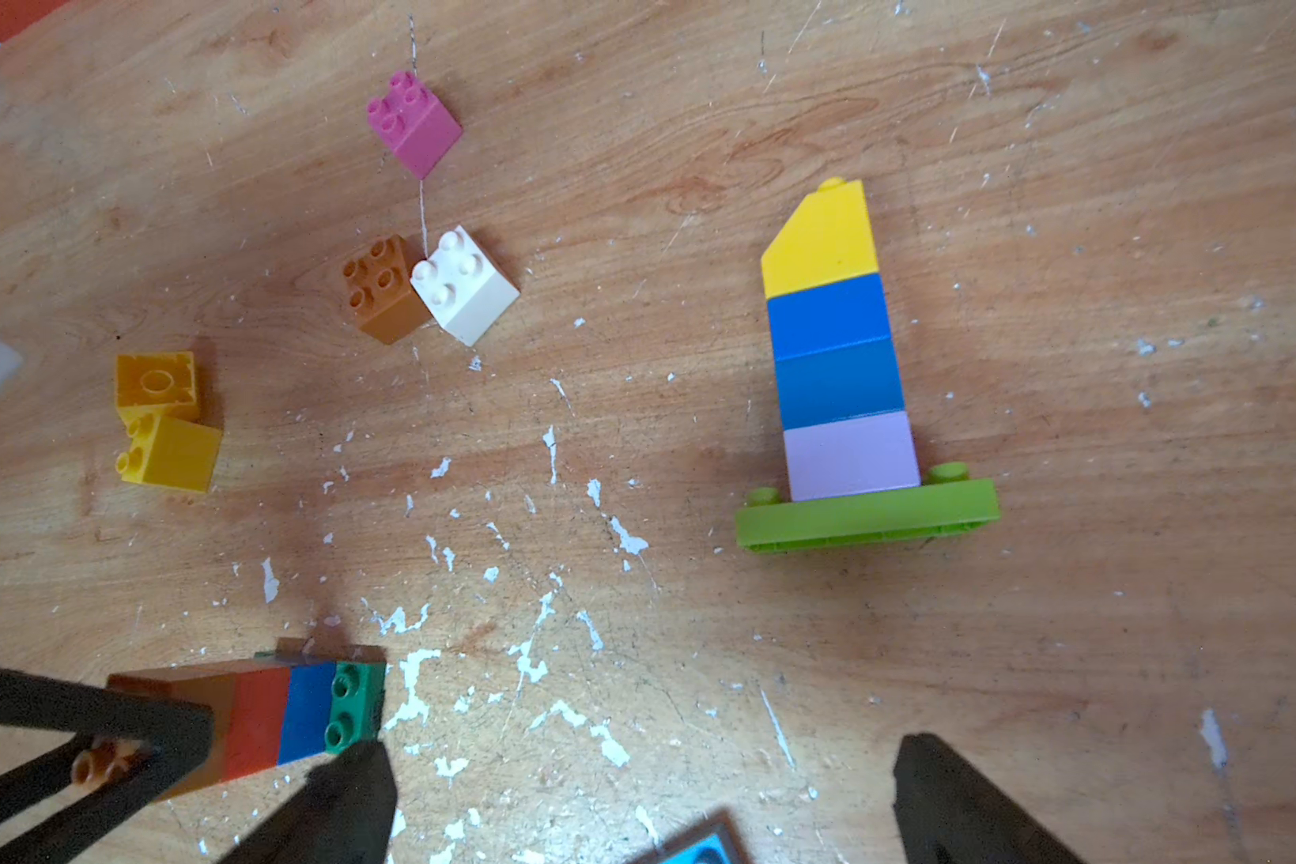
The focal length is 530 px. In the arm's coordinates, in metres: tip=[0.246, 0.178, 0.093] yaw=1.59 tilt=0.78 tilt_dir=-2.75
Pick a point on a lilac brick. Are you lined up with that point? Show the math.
Lilac brick: at (856, 456)
Going straight down, the gripper lands at: (733, 697)
Error right in the image ~ 0.041 m
Error up in the image ~ 0.062 m
Image right, in the arm's axes = (cos(yaw), sin(yaw)) = (cos(1.59), sin(1.59)) = (-0.019, 1.000)
Image up, in the arm's axes = (-sin(yaw), cos(yaw)) = (-1.000, -0.019)
Move = error right * image right + error up * image up = 0.041 * (-0.019, 1.000) + 0.062 * (-1.000, -0.019) = (-0.063, 0.040) m
Target = tip + move = (0.246, 0.178) + (-0.063, 0.040) = (0.183, 0.218) m
Distance to move = sqrt((-0.063)**2 + 0.040**2) = 0.075 m
Lined up (within 0.02 m)? 0.075 >= 0.02, so no
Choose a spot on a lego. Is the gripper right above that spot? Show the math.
Lego: at (461, 284)
Going straight down, the gripper lands at: (733, 697)
Error right in the image ~ -0.101 m
Error up in the image ~ 0.145 m
Image right, in the arm's axes = (cos(yaw), sin(yaw)) = (cos(1.59), sin(1.59)) = (-0.019, 1.000)
Image up, in the arm's axes = (-sin(yaw), cos(yaw)) = (-1.000, -0.019)
Move = error right * image right + error up * image up = -0.101 * (-0.019, 1.000) + 0.145 * (-1.000, -0.019) = (-0.143, -0.104) m
Target = tip + move = (0.246, 0.178) + (-0.143, -0.104) = (0.103, 0.074) m
Distance to move = sqrt((-0.143)**2 + (-0.104)**2) = 0.177 m
Lined up (within 0.02 m)? 0.177 >= 0.02, so no
